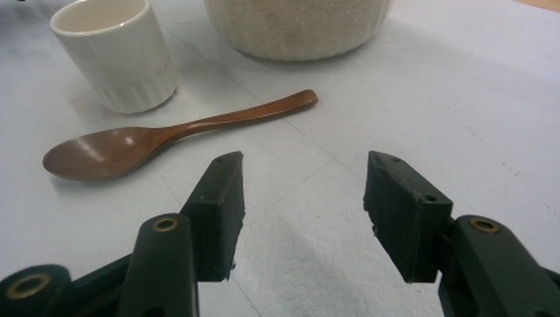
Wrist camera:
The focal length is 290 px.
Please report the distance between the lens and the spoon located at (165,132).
197 mm
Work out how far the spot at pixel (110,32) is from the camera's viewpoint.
171 mm
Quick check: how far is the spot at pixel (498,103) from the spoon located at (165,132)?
241 mm
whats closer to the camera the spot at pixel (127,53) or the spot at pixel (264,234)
the spot at pixel (264,234)
